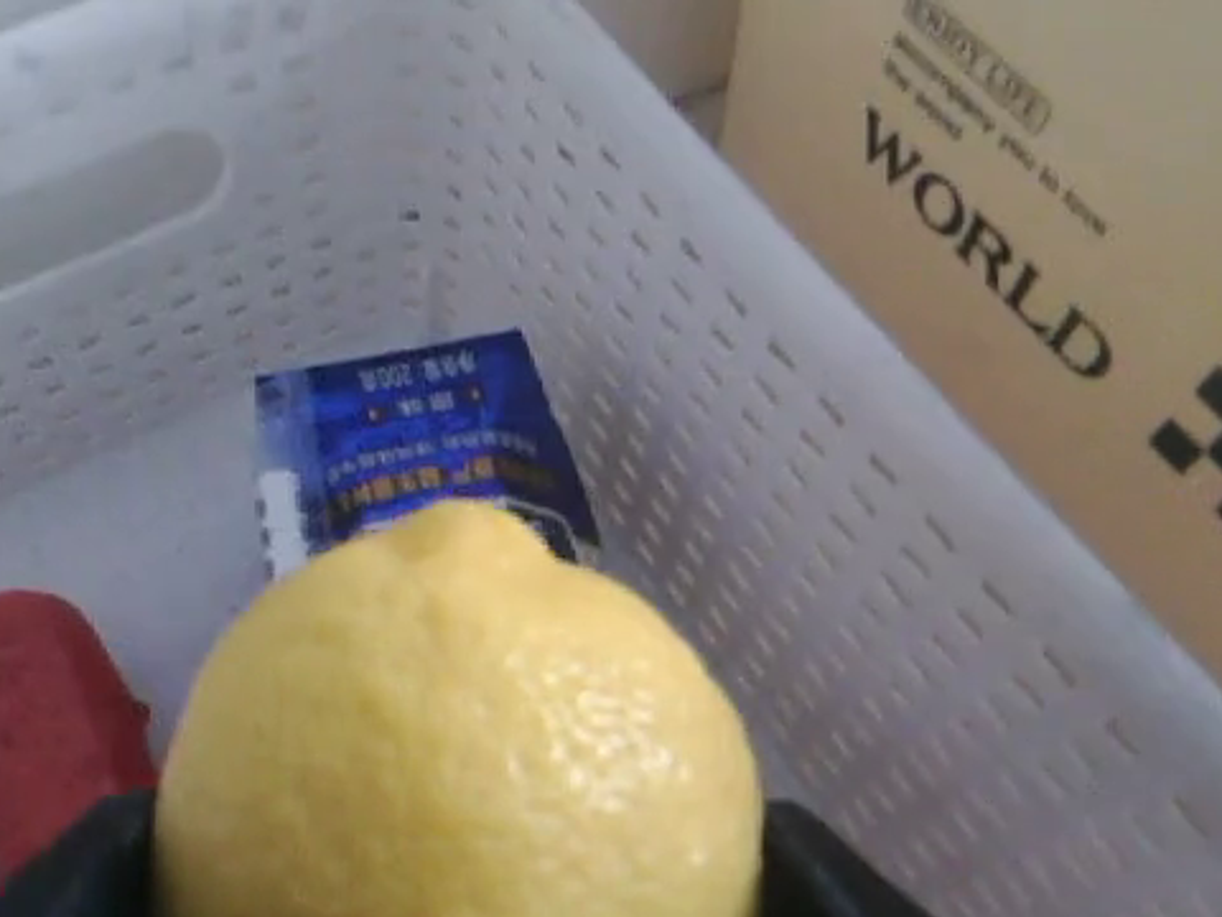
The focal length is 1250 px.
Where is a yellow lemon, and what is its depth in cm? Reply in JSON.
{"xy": [462, 813], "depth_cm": 9.0}
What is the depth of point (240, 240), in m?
0.218
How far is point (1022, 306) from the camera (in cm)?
18.9
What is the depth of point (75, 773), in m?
0.184
